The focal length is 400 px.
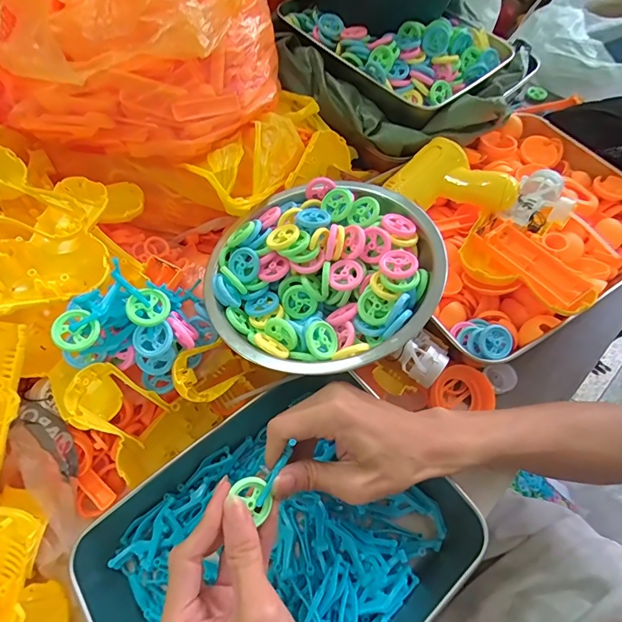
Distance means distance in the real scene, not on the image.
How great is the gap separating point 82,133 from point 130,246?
105 mm

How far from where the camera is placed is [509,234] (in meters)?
0.393

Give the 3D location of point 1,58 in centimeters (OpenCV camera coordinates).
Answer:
(-24.0, -19.6, 31.1)

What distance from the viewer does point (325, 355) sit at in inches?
12.03

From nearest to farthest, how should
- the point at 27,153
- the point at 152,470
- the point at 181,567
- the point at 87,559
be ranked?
the point at 181,567
the point at 87,559
the point at 152,470
the point at 27,153

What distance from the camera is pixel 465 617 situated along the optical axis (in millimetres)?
369

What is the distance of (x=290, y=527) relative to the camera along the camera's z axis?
319 mm

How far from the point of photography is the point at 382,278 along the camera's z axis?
0.317 metres

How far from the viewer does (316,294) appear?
336 millimetres

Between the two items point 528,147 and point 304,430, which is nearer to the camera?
point 304,430

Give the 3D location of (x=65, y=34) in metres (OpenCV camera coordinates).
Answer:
(-0.199, -0.224, 0.324)

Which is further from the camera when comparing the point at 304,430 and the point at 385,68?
the point at 385,68

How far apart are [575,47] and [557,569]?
0.682 meters

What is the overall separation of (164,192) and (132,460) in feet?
0.812

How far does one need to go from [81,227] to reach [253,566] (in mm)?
279

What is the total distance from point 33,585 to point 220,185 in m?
0.341

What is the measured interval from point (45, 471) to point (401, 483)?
0.270 metres

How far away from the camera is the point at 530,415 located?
33.0 centimetres

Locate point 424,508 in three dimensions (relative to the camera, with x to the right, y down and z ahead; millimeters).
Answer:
(93, 161, 326)

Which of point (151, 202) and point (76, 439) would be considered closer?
point (76, 439)

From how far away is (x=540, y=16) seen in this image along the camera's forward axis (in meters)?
0.655

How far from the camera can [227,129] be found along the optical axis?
0.376m

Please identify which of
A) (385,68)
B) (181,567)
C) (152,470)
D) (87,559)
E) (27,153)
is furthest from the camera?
(385,68)
